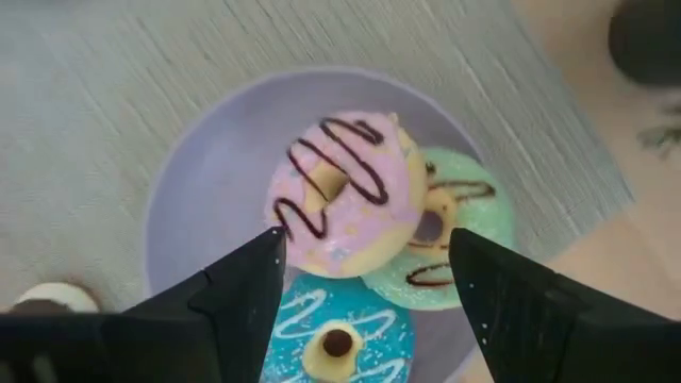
In the left-right direction, how far is the speckled mini donut at 466,200 from the fingers? Measure in centimetres. Digits only. Positive means left. Answer: -4.9
Forward gap along the gripper's axis between gripper tips and the pink donut at 346,193? Measure in centimetres. Digits only. Answer: 4.9
How far forward is the speckled mini donut at 466,200, measured from the fingertips along where the gripper points? Measure in centimetres. Digits only. Answer: 5.7
Where does the pink donut at 346,193 sit laterally compared with the fingertips? Measure in centimetres. Digits only. Positive means left. Answer: 0.8
